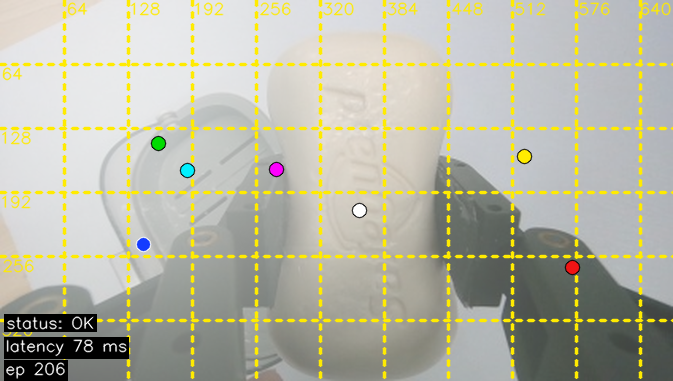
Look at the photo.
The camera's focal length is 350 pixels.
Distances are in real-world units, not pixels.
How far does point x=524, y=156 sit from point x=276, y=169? 6.9 inches.
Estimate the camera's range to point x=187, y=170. 7.0 inches.
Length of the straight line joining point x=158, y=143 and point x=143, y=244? 1.9 inches.
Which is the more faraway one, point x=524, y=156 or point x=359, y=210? Point x=524, y=156.
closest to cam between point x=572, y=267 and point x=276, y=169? Point x=572, y=267.
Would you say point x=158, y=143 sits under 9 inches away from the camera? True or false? True.
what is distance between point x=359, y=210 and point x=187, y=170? 4.8 inches.
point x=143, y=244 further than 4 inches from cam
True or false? True.
